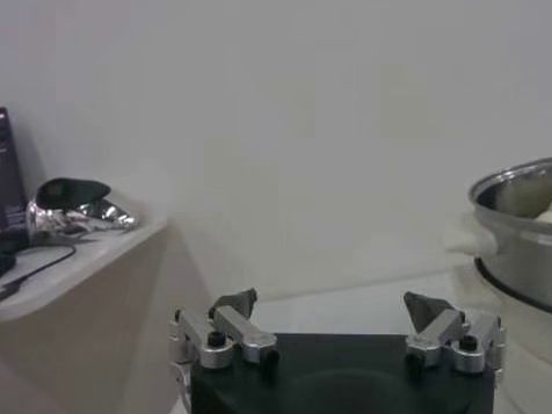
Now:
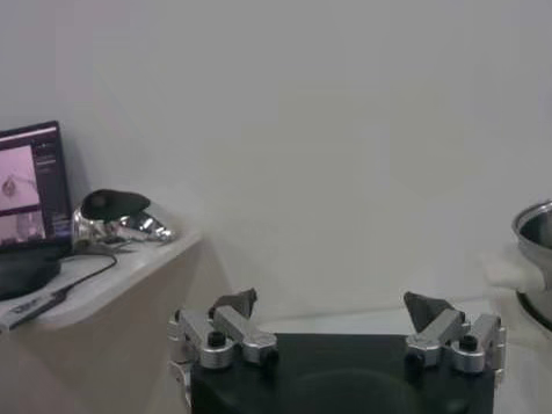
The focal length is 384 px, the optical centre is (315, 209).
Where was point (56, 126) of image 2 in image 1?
[4, 113]
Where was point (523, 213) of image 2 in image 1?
[479, 183]
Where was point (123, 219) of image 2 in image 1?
[83, 208]
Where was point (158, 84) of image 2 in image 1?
[112, 65]
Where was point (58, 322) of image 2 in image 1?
[10, 314]
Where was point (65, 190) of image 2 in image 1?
[18, 181]
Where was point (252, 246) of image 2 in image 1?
[219, 230]
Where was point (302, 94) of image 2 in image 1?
[263, 73]
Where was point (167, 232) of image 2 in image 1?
[130, 219]
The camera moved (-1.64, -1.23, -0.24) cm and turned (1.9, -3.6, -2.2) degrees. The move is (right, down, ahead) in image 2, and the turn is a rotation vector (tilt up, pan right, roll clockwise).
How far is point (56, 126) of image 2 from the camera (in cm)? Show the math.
Match in image 1: (4, 113)
Lens distortion: small
Corrected for the turn = (4, 113) rotated by (-1.9, 3.6, 2.2) degrees = (48, 120)
Disparity in x = 48 - 56 = -8 px, too small to triangulate
Depth by eye: about 74.6 cm
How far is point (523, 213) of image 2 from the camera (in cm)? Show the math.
Match in image 1: (479, 183)
Lens distortion: small
Corrected for the turn = (479, 183) rotated by (-1.9, 3.6, 2.2) degrees = (509, 202)
Disparity in x = 509 - 523 = -14 px
Pixels from centre = 509 - 315 = 194 px
Depth = (focal length * move right - pixels from centre * move ahead) / disparity = (384 * (-1.64) - 194 * (-0.24)) / (-14) = (-629.76 - (-46.56)) / (-14) = -583.2 / (-14) = 41.7 cm
